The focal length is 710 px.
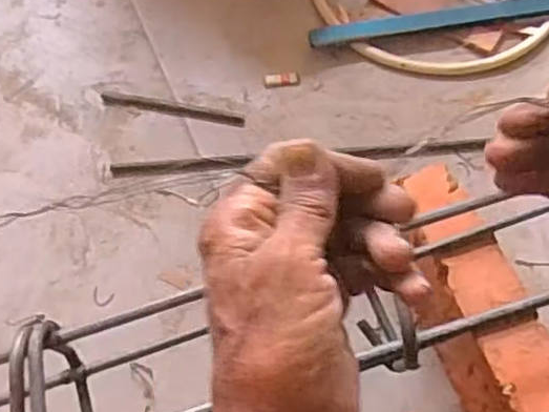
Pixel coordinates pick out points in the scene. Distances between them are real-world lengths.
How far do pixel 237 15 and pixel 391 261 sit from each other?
1.596 feet

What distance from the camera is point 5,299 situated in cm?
61.3

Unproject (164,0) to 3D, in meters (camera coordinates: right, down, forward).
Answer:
(-0.117, -0.218, 0.728)

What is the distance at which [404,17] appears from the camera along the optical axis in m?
0.707

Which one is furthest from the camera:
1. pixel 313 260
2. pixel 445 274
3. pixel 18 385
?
pixel 445 274

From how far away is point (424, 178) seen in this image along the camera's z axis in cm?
53.6

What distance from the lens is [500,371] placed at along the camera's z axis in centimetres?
49.3

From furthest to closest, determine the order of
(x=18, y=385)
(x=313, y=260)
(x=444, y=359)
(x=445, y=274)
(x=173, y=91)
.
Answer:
1. (x=173, y=91)
2. (x=444, y=359)
3. (x=445, y=274)
4. (x=18, y=385)
5. (x=313, y=260)

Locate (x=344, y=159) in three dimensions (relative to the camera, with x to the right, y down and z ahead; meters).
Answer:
(0.030, -0.020, 0.303)

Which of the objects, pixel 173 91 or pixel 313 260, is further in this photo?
pixel 173 91

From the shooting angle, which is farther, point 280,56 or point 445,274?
point 280,56

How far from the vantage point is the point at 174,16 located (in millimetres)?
721

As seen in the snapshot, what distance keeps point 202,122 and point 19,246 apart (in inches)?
7.84

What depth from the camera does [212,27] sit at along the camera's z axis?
71.5cm

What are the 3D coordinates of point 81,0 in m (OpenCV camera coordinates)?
(-0.206, -0.218, 0.729)

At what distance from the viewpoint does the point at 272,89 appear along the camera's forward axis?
68.5cm

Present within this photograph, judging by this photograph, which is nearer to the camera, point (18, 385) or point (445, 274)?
point (18, 385)

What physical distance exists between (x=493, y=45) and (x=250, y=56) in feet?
0.797

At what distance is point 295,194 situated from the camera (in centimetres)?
29.8

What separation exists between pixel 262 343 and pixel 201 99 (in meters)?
0.454

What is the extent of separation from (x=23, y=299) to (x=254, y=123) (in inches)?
10.19

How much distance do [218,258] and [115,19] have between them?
509 millimetres

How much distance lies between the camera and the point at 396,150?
0.660 m
